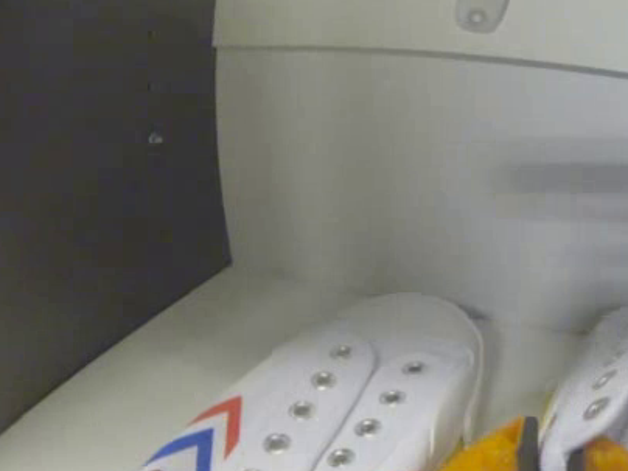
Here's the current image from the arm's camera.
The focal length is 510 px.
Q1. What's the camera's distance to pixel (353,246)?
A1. ~11.6 in.

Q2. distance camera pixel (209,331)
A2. ~11.3 in.

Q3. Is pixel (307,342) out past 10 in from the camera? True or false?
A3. False.

